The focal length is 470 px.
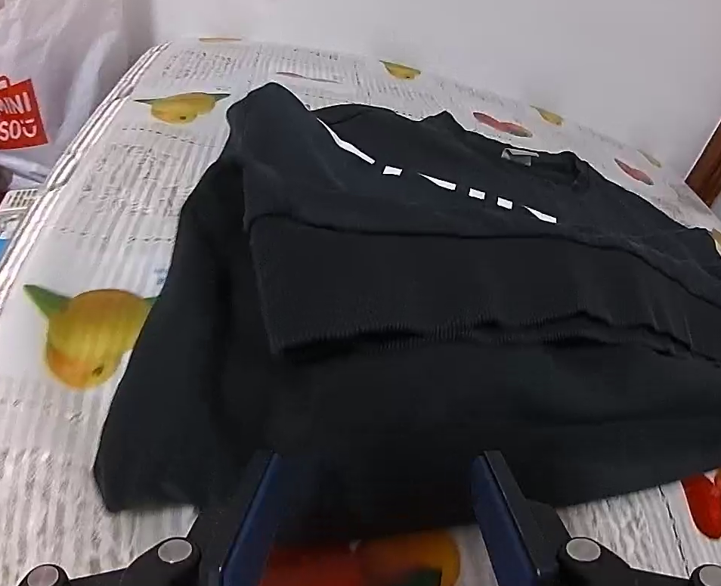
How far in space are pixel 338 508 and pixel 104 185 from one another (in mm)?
249

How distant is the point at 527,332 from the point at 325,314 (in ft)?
0.313

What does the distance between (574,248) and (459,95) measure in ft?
1.350

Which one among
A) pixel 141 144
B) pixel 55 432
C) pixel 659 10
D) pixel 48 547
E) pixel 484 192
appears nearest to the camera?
pixel 48 547

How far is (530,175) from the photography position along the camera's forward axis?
420mm

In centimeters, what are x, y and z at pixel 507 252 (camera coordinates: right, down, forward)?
(7.1, -2.0, 21.9)

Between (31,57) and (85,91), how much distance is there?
0.088 m

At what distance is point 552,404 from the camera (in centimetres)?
19.2

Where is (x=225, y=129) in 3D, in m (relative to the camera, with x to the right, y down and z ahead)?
(-0.107, -0.131, 0.348)

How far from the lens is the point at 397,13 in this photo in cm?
54.7

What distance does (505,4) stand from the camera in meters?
0.545

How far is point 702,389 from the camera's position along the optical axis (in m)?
0.228

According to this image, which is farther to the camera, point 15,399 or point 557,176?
point 557,176

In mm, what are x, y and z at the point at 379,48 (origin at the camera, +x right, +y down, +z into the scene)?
(23, -336, 579)

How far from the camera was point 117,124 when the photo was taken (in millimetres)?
328

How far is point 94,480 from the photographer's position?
0.146 m

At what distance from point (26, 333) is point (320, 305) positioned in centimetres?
14.5

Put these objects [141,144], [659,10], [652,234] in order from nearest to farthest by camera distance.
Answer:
[141,144], [652,234], [659,10]

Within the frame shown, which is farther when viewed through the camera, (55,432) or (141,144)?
(141,144)

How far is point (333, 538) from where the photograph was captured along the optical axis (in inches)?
6.07

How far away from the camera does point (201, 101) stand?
37.7 cm

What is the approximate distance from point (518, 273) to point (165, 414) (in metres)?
0.167
